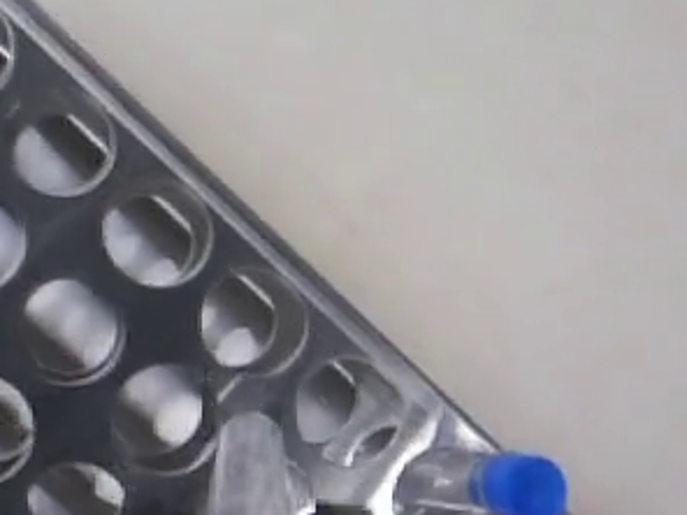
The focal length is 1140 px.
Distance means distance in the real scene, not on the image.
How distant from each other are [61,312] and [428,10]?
157mm

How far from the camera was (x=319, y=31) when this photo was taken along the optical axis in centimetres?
32.3

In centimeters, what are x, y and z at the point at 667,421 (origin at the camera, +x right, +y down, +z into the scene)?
(9.3, 4.7, 33.9)

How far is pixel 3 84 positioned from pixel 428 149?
0.142m

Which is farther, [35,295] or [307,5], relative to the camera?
[307,5]

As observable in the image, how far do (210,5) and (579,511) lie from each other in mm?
177

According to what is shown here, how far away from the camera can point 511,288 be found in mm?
331

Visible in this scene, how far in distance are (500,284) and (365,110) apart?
6.3cm

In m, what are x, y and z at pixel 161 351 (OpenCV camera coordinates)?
(-0.036, 0.019, 0.224)

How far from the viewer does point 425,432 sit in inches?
9.14

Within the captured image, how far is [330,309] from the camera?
22.9 cm

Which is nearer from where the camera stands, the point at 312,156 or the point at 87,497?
the point at 87,497

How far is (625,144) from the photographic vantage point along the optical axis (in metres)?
0.341

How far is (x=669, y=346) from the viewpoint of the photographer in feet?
1.116

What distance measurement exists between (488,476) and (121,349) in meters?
0.074

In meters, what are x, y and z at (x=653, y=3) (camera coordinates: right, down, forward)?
(0.089, -0.074, 0.344)

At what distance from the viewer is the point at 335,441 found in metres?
0.230

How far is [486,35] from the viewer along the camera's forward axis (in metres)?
0.333

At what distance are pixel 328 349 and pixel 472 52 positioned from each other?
5.30 inches

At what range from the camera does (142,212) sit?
224mm

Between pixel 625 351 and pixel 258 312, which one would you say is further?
pixel 625 351
